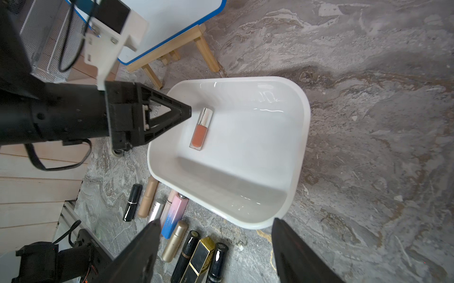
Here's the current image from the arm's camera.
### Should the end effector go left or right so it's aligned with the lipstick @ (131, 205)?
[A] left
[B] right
[A]

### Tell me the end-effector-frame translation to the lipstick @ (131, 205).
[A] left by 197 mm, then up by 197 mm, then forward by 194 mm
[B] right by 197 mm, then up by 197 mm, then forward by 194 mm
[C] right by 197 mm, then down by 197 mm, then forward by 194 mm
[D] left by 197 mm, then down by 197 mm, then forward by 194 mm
[D]

